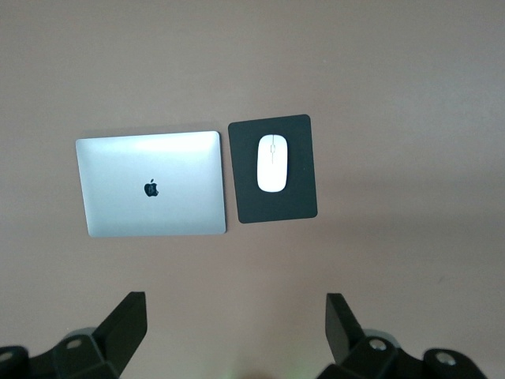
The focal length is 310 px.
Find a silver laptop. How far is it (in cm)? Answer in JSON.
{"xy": [155, 185], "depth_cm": 63.4}
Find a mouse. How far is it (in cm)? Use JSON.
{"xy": [272, 146], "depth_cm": 59.4}
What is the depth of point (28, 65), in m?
0.62
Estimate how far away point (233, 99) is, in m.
0.60
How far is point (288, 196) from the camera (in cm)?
62.8
